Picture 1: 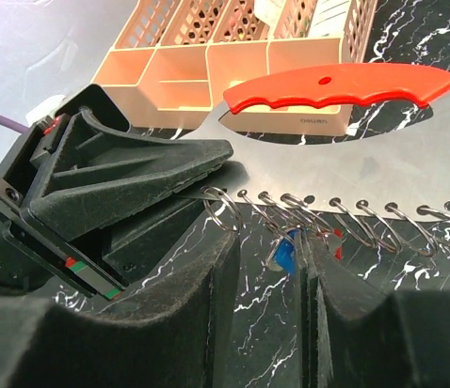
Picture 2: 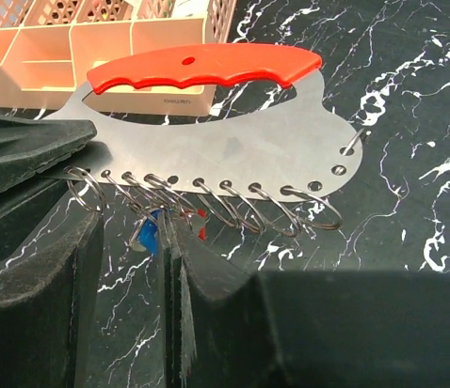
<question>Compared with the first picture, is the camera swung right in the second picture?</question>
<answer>yes</answer>
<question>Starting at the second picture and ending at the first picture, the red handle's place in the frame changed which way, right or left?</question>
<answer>right</answer>
